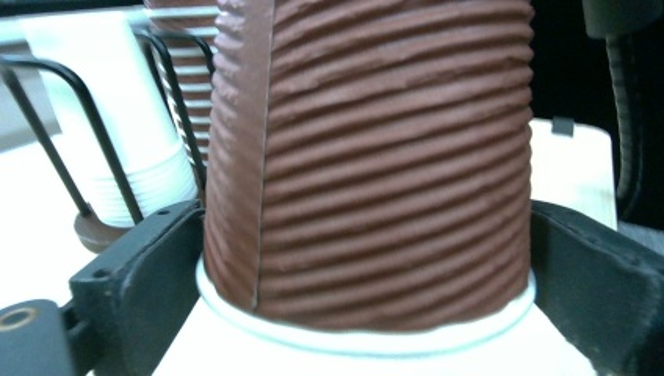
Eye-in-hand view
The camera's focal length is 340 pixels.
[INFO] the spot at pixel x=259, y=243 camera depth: 7 centimeters
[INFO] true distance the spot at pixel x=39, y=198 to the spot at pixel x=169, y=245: 33 centimeters
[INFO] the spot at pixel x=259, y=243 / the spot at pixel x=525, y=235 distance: 5 centimeters
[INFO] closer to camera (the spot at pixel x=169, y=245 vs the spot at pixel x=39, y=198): the spot at pixel x=169, y=245
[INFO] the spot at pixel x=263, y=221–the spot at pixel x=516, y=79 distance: 5 centimeters
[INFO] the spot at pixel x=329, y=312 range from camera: 6 centimeters
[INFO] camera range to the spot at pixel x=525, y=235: 6 centimeters
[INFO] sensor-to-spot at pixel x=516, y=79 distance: 6 centimeters
